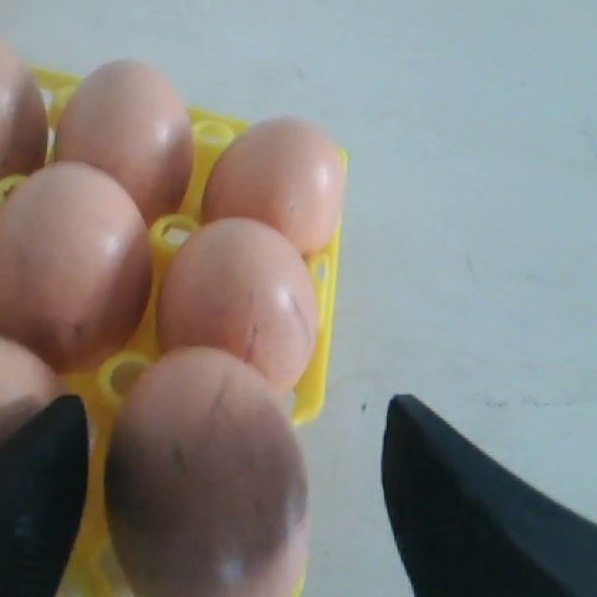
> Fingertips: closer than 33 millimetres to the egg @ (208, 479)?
Yes
